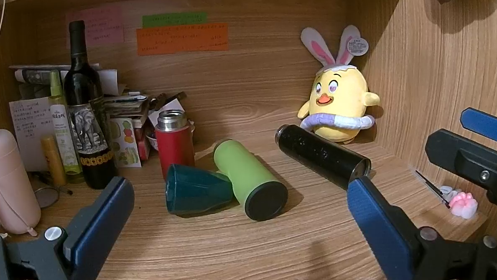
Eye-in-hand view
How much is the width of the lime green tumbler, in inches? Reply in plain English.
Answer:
About 2.4 in.
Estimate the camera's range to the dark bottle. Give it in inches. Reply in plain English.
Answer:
The depth is 14.1 in.
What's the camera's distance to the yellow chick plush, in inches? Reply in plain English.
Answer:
Roughly 20.6 in from the viewpoint.
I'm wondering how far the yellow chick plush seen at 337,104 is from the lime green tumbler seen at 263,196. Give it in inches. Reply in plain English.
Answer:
The distance is about 11.5 in.
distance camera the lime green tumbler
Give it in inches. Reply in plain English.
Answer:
I'd say 12.9 in.
